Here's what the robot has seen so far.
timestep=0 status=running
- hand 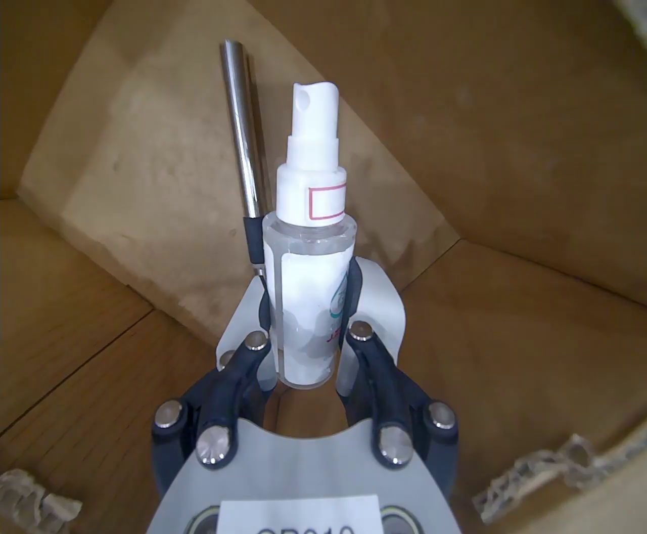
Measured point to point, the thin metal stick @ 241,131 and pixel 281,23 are 64 mm apart.
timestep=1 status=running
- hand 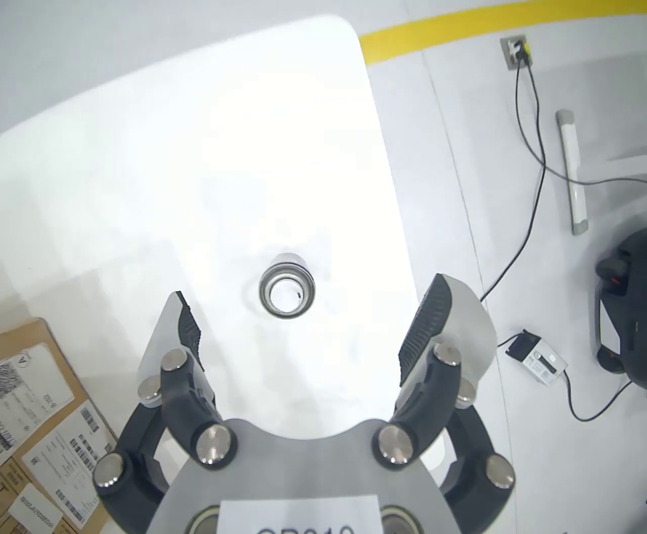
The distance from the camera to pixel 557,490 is 1082 mm.
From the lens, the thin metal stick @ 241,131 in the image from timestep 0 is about 151 mm away.
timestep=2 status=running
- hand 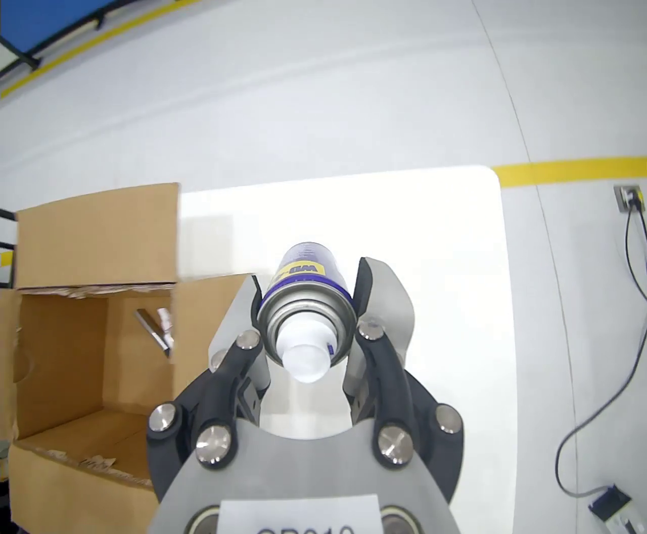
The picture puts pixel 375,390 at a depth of 75 mm.
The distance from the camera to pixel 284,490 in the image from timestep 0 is 56 mm.
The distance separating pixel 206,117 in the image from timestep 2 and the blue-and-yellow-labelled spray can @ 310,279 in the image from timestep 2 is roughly 1525 mm.
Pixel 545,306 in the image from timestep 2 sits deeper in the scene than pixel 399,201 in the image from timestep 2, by 399 mm.
